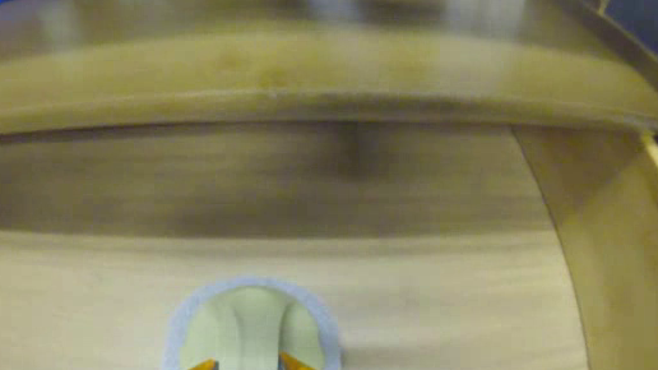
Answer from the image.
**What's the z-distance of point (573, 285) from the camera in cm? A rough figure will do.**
23 cm or so.

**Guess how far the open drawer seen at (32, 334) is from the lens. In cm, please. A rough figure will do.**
Maybe 17 cm.

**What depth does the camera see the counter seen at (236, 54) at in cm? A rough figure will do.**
Depth: 16 cm.

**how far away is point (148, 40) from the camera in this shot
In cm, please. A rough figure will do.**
17 cm or so.

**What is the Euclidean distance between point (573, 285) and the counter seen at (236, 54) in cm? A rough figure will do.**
About 26 cm, straight-line.

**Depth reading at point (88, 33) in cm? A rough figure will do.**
17 cm.

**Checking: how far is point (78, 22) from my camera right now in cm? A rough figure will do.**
Around 19 cm.

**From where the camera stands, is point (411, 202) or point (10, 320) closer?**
Point (10, 320) is closest.

